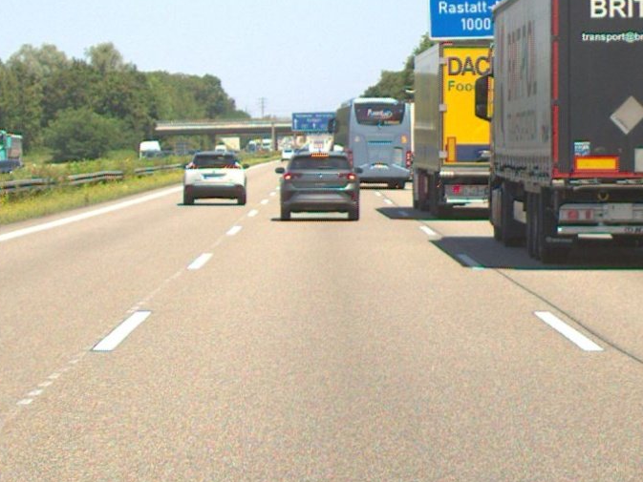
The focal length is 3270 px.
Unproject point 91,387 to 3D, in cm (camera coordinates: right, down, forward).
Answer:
(-150, 95, 2126)

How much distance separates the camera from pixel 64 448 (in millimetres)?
16896

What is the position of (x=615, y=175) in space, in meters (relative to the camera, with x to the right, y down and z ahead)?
(3.67, -0.82, 40.80)

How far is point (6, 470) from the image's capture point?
15.7 meters

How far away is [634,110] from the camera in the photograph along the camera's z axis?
1606 inches

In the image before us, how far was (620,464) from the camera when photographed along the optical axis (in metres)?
16.1

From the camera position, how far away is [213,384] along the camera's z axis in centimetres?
2170

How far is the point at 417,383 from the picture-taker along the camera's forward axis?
21677 mm

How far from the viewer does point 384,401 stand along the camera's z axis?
66.2 feet

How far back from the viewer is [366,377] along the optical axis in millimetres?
22285

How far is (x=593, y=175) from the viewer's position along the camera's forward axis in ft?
134
